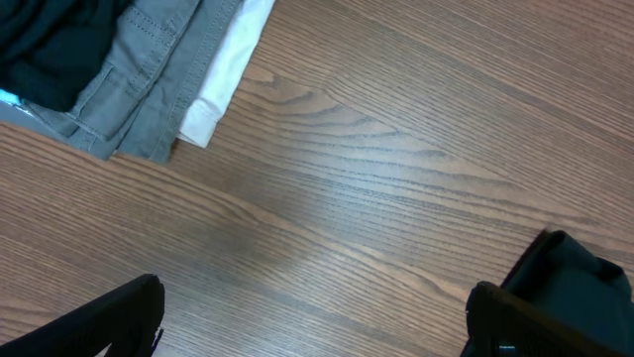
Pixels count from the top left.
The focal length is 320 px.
**how much further does the gripper need to advance to be level with the shirt @ (585, 267)
Answer in cm. No need to be exact. Digits only.**
19

**What left-right shift would put the TCP in line with the shirt @ (585, 267), in cm? No need to be exact. Digits only. Count left as positive.**
-28

